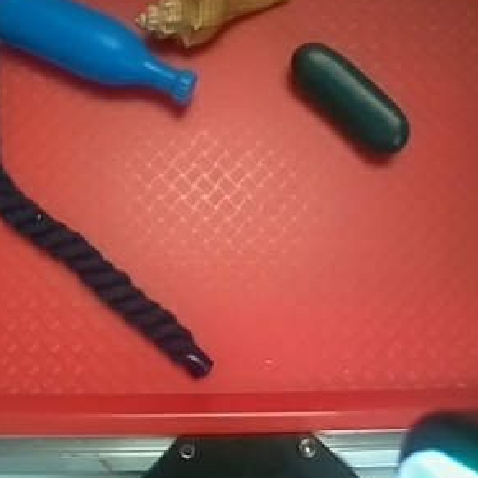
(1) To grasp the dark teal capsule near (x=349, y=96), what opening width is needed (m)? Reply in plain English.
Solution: A grasp on the dark teal capsule near (x=349, y=96) requires a jaw opening of about 0.027 m.
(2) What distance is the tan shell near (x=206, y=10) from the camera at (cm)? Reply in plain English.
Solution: The range from the camera to the tan shell near (x=206, y=10) is 26.2 cm.
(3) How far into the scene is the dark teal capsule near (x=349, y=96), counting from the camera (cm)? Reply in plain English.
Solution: The range from the camera to the dark teal capsule near (x=349, y=96) is 26.9 cm.
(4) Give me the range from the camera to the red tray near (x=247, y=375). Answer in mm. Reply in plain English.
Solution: The red tray near (x=247, y=375) has a depth from the camera of 279 mm.
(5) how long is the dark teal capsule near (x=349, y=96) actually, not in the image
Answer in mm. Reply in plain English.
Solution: Along its longest axis, the dark teal capsule near (x=349, y=96) measures 73 mm.
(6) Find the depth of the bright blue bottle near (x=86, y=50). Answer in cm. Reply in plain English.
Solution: The bright blue bottle near (x=86, y=50) appears at a camera distance of 26.1 cm.
